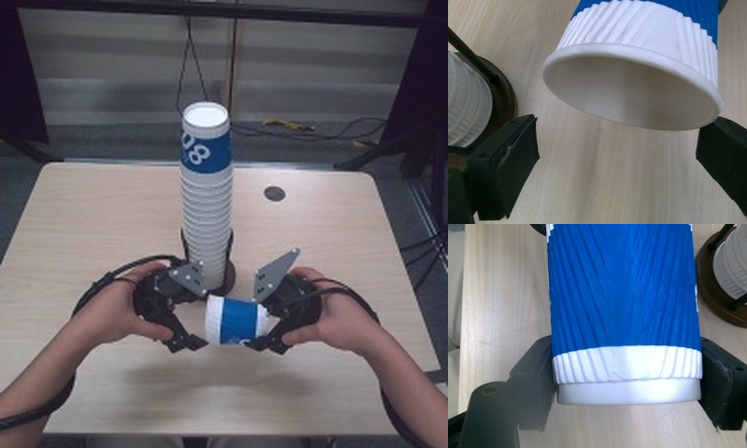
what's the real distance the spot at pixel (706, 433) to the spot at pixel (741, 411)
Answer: I get 123 mm.
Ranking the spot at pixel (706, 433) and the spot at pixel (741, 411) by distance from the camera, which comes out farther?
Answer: The farther one is the spot at pixel (706, 433).
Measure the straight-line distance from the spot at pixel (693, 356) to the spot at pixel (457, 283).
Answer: roughly 338 mm
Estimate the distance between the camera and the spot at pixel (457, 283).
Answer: Estimated at 296 mm.
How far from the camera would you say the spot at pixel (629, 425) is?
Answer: Depth: 170 mm.
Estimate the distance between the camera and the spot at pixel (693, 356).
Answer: Looks like 68 mm.
